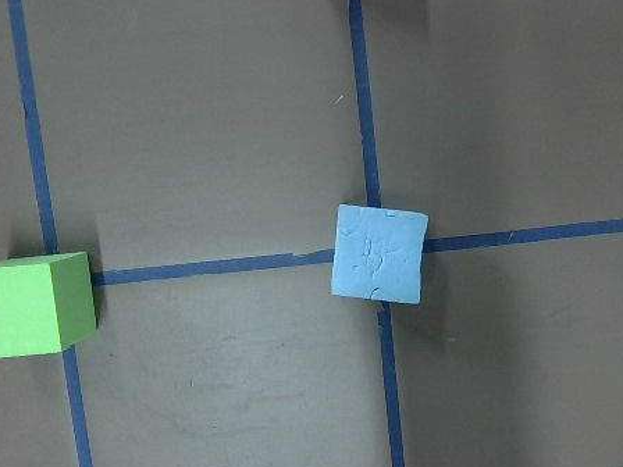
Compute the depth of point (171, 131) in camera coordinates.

Depth: 0.482 m.

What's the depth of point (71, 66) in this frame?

It's about 0.482 m away.

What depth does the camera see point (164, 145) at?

Its depth is about 0.483 m.

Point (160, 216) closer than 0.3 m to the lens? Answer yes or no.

no

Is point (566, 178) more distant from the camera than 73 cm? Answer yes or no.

no

